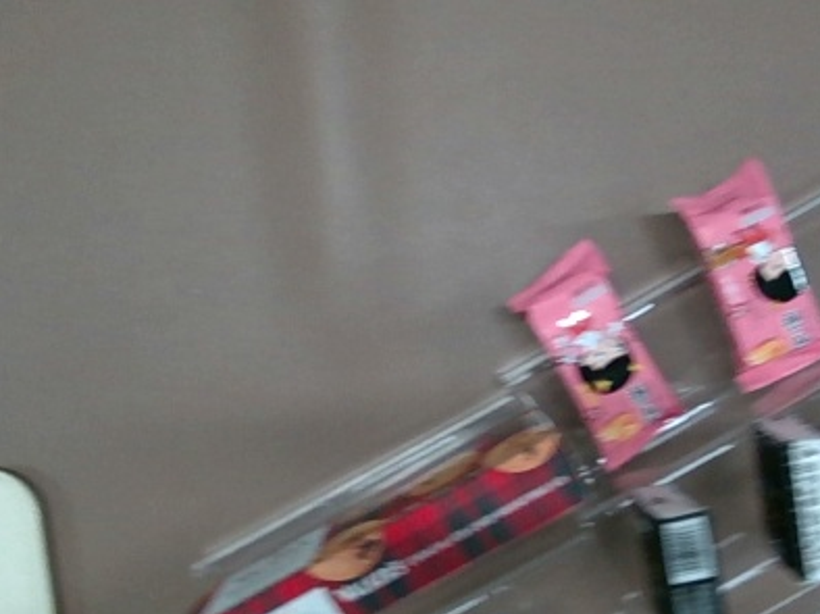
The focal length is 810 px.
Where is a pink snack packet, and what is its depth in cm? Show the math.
Location: (615, 381)
Edge pixels: (548, 269), (651, 437)
Apparent span = √((651 - 548)² + (437 - 269)²) = 197 px
Physical span ≈ 11.6 cm
Distance from the camera = focal length · physical span / apparent span = 810 · 11.6 / 197 = 47.7 cm
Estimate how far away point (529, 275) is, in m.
0.516
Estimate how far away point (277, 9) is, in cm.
49.4
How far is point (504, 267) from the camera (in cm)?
51.6
